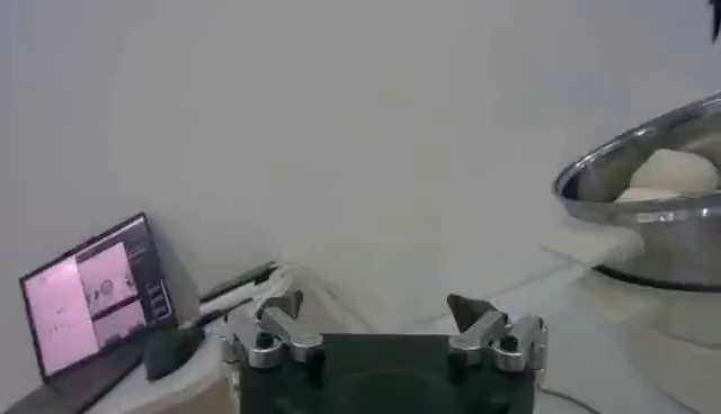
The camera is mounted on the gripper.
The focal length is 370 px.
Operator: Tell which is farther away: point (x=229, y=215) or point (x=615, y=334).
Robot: Point (x=229, y=215)
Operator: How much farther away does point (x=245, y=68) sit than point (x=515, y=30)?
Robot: 10.3 cm
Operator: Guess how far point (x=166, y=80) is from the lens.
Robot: 73.8 cm
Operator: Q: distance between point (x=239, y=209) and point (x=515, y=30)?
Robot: 60.4 cm
